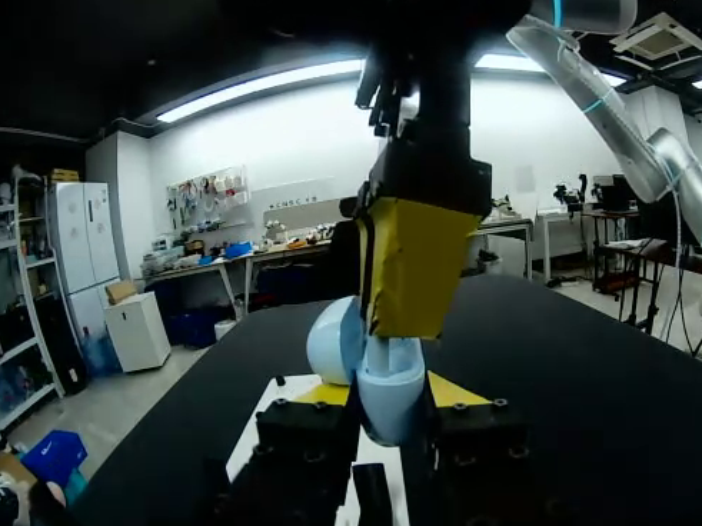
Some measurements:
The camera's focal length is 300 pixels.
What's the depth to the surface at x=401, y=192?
62mm.
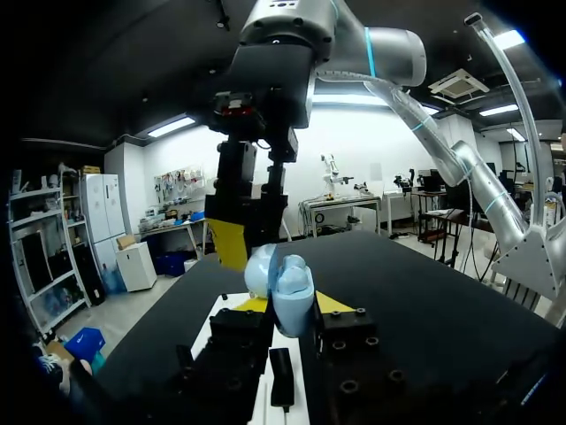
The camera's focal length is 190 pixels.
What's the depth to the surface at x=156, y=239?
2630mm.
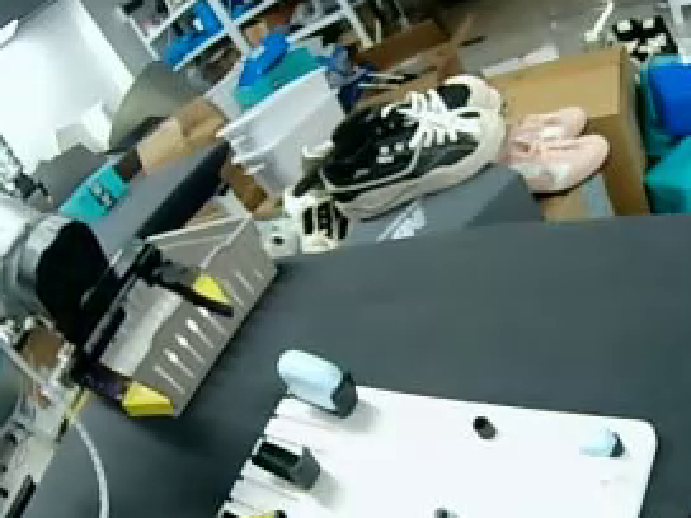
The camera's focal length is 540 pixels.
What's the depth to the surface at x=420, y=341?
408mm.
